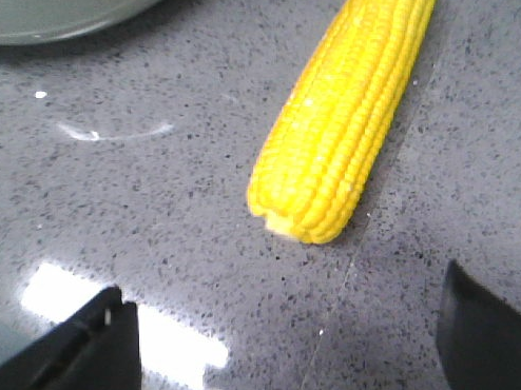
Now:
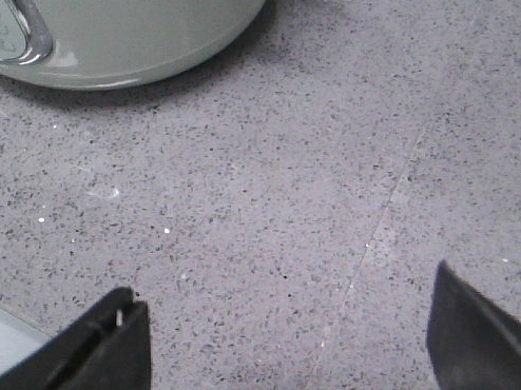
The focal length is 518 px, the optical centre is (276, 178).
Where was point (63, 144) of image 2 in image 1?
[17, 110]
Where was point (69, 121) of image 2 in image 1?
[20, 80]
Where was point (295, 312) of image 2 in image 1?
[290, 298]
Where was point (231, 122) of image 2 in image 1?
[208, 69]
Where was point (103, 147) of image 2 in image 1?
[62, 109]
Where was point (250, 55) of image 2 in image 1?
out of view
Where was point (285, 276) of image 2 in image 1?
[277, 257]
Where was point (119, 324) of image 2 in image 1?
on the gripper
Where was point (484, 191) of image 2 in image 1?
[509, 140]
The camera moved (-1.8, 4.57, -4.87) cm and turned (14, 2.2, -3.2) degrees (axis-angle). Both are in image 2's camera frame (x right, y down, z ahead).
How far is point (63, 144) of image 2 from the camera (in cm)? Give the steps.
In image 1: (17, 110)
Lens distortion: small
With the camera's turn undone = (17, 110) rotated by (-14, -2.2, 3.2) degrees = (-6, 222)
Shift in y = 222 - 144 = 78 px
Pixels from centre = 222 - 178 = 44 px
Depth = (focal length * move down - pixels from centre * move ahead) / shift = (518 * 4.57 - 44 * (-4.87)) / 78 = (2367.26 - (-214.28)) / 78 = 2581.54 / 78 = 33.1 cm
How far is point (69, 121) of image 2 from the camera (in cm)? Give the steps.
In image 1: (20, 80)
Lens distortion: small
With the camera's turn undone = (20, 80) rotated by (-14, -2.2, 3.2) degrees = (2, 192)
Shift in y = 192 - 121 = 71 px
Pixels from centre = 192 - 178 = 14 px
Depth = (focal length * move down - pixels from centre * move ahead) / shift = (518 * 4.57 - 14 * (-4.87)) / 71 = (2367.26 - (-68.18)) / 71 = 2435.44 / 71 = 34.3 cm
